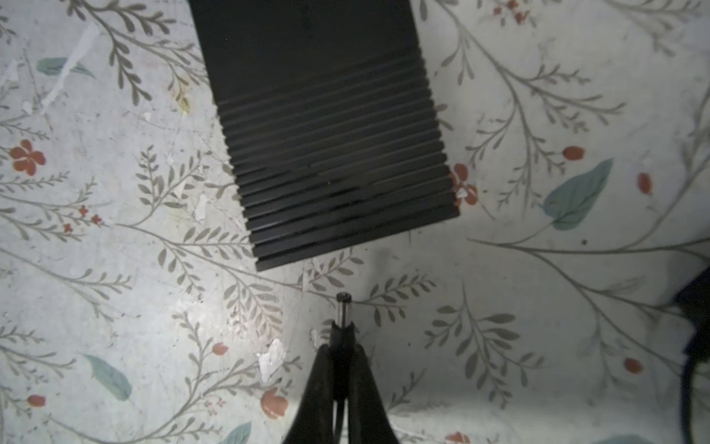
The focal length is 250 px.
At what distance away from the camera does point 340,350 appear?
0.086 m

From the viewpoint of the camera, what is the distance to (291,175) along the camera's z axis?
0.078 metres

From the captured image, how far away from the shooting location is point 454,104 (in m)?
0.101

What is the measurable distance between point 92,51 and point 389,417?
0.191 m

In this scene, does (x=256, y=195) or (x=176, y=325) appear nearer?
(x=256, y=195)

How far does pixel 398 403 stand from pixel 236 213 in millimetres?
103

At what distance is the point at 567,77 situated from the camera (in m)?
0.099

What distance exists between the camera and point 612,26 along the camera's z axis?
0.321ft

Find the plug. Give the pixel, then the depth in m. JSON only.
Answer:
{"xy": [343, 307], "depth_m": 0.086}

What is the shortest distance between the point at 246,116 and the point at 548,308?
0.446ft

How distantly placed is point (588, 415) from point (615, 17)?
15.2 centimetres

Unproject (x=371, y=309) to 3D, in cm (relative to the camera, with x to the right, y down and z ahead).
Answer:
(1.2, 3.7, 10.6)

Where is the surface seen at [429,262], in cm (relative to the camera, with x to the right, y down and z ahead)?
(3.6, 1.8, 10.4)

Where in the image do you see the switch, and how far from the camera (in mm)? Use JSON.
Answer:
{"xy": [326, 134], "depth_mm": 78}

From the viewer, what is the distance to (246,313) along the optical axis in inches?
4.21

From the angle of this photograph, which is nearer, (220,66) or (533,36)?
(220,66)

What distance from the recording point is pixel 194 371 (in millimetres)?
109

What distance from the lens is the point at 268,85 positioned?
3.04 inches
